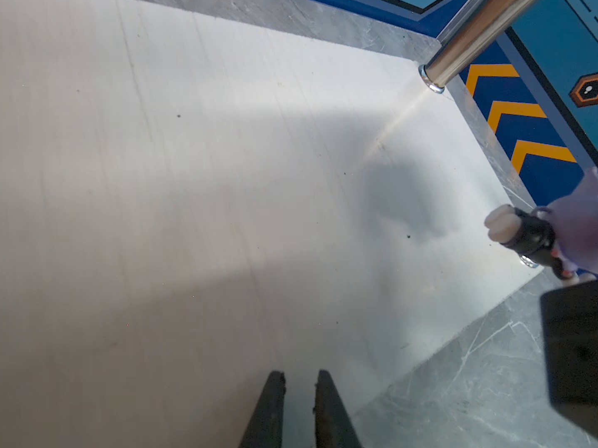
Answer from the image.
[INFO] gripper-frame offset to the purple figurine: 11.7 centimeters right, then 3.4 centimeters up, then 3.7 centimeters forward
